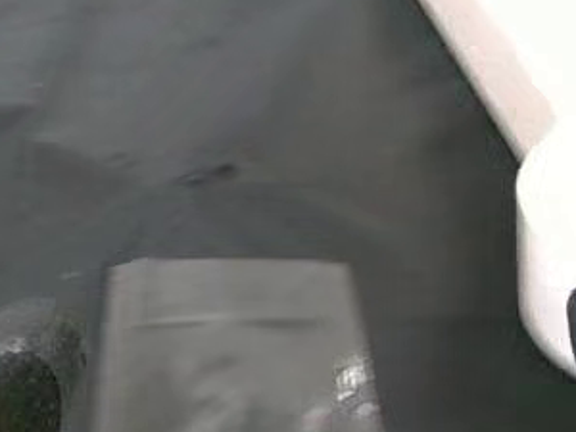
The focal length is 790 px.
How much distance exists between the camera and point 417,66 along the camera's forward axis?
30.6cm

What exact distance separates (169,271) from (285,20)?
0.521 ft

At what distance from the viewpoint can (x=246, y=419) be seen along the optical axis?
0.188 metres

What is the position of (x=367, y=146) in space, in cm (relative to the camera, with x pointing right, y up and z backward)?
(2.7, 2.4, -27.0)

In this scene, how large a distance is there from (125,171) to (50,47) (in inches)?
4.83

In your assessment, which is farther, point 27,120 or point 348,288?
point 27,120

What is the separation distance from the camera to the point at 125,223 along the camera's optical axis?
0.257 meters

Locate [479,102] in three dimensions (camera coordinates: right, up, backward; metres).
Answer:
(0.067, 0.040, -0.278)

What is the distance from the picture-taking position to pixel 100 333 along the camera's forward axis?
220mm

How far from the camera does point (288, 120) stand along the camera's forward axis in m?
0.291

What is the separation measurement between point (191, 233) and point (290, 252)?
0.036m

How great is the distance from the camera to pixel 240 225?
9.76 inches

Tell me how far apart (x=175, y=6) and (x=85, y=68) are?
0.062 metres

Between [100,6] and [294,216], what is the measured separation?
0.215 m

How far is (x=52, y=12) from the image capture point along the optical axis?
15.80 inches

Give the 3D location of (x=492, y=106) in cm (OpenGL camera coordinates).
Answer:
(7.0, 3.8, -27.1)

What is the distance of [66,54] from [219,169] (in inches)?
5.27

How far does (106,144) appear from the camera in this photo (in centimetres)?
29.3

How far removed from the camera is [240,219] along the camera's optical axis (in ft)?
0.822
